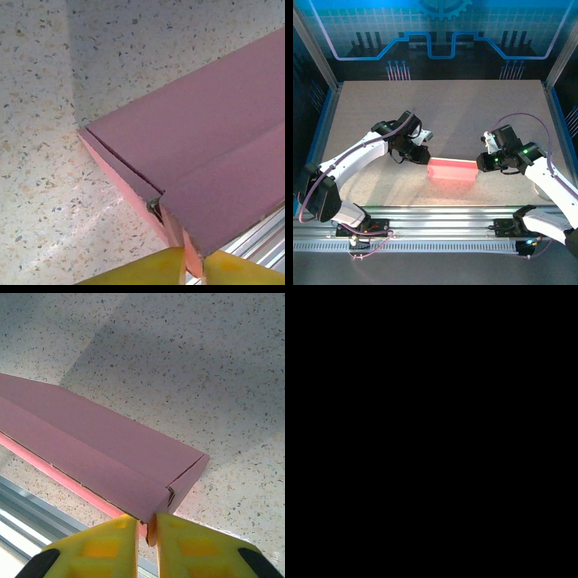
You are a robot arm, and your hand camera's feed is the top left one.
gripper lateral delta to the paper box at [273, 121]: right: 3 cm
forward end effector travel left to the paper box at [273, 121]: 4 cm
